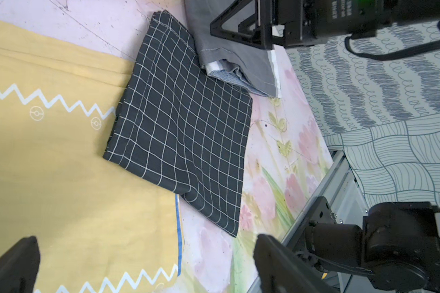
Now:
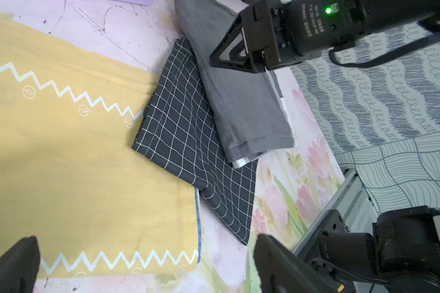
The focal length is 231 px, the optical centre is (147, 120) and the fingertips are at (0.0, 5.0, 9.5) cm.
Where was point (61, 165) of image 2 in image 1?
[7, 185]
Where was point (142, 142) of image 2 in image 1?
[114, 151]
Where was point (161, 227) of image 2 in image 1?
[135, 244]
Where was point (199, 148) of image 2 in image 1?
[181, 146]
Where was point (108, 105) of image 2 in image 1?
[69, 103]
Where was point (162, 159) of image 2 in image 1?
[139, 168]
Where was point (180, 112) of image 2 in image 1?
[159, 106]
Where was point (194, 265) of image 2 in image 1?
[173, 280]
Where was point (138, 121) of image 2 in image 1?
[109, 121]
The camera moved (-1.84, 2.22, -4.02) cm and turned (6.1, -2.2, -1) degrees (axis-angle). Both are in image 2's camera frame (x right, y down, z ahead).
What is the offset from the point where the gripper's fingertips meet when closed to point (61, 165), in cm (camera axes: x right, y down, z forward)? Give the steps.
Match in image 1: (7, 185)
Lens distortion: small
With the camera's turn undone = (7, 185) rotated by (-6.1, 2.2, 1) degrees = (13, 208)
Disparity in x = 13 − 61 = -48 px
Pixels from centre = 13 − 147 = -134 px
Depth = (focal length × move right − pixels from centre × move ahead) / disparity = (231 × (-1.84) − (-134) × (-4.02)) / (-48) = (-425.04 − 538.68) / (-48) = -963.72 / (-48) = 20.1 cm
Right of the camera ≈ -7.5 cm
Down from the camera ≈ 3.7 cm
Offset = (right, down, depth) − fingertips = (-7.5, 3.7, 20.1) − (0.0, 5.0, 9.5) = (-7.5, -1.3, 10.6) cm
Between the fingers? no
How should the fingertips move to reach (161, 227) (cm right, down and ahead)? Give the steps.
Match in image 1: (135, 244)
Lens distortion: small
With the camera's turn undone = (135, 244) rotated by (-6.1, 2.2, 1) degrees = (141, 277)
Disparity in y = 277 − 227 = 50 px
Pixels from centre = 277 − 120 = 157 px
Depth = (focal length × move down − pixels from centre × move ahead) / disparity = (231 × 2.22 − 157 × (-4.02)) / 50 = (512.82 − (-631.14)) / 50 = 1143.96 / 50 = 22.9 cm
Right of the camera ≈ 1.4 cm
Down from the camera ≈ 10.0 cm
Offset = (right, down, depth) − fingertips = (1.4, 10.0, 22.9) − (0.0, 5.0, 9.5) = (1.4, 5.0, 13.4) cm
Between the fingers? no
